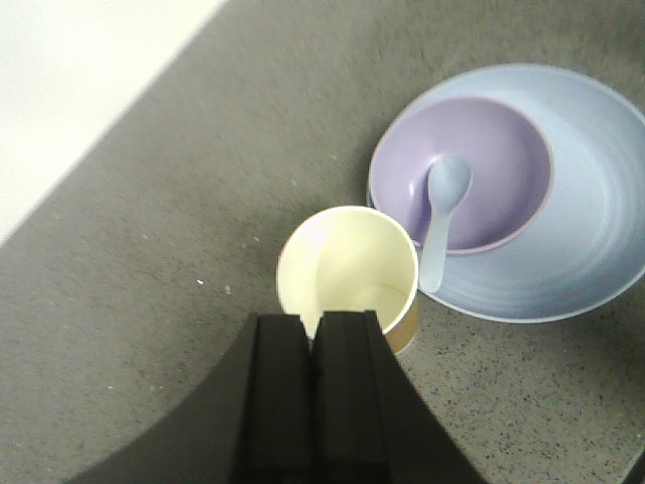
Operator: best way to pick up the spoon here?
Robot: Grip it by the handle and lift it straight up so it clears the rims around it.
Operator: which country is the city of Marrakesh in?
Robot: Morocco
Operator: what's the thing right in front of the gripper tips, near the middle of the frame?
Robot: It's a cup with a cream inside and a brown outside.
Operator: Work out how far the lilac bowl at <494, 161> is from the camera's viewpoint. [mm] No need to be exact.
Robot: 420 mm.
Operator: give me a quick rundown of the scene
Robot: A cream and brown cup sits on a speckled grey surface, just ahead of the dark gripper. To its upper right is a light blue dish with a lilac bowl in it, and a pale blue spoon lies across the bowl's edge.
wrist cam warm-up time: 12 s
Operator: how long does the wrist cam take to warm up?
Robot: The wrist cam warm-up time is 12 s.
